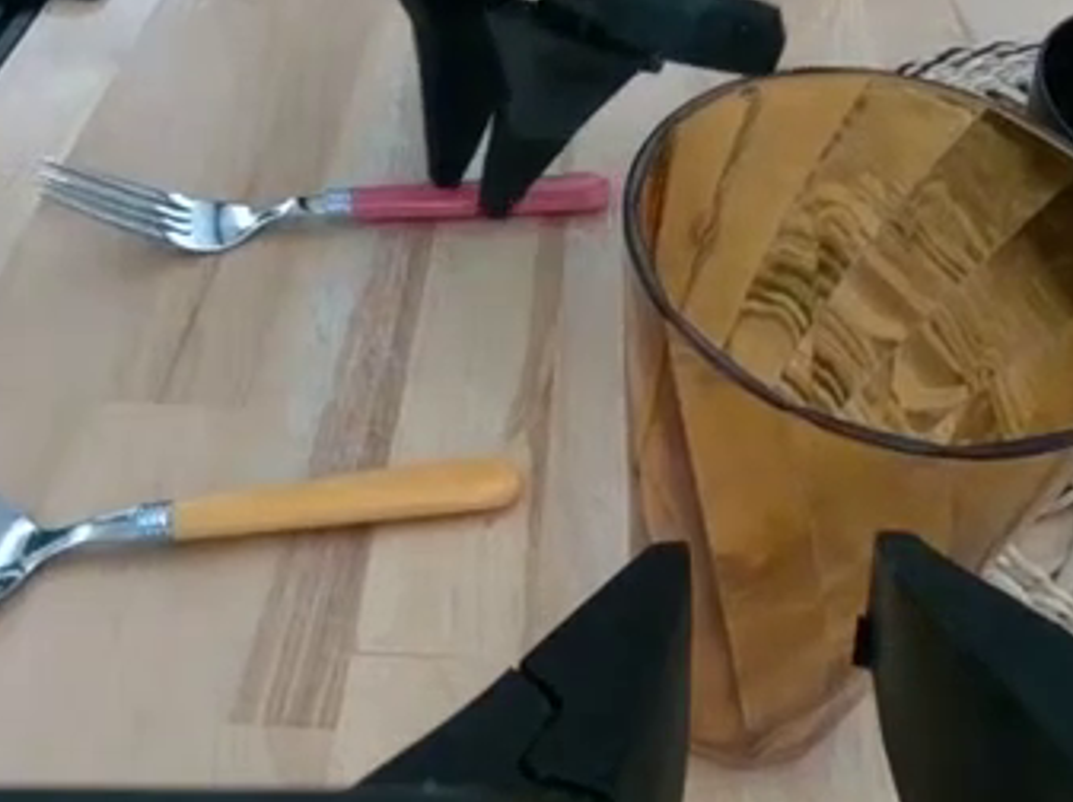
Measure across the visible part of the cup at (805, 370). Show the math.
Real span ≈ 7.8 cm
Endpoints: (625, 197), (989, 548)
Span in pixels = sqrt((989 - 625)^2 + (548 - 197)^2) = 506 px
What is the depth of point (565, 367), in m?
0.343
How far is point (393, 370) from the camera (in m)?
0.333
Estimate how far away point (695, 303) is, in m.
0.211
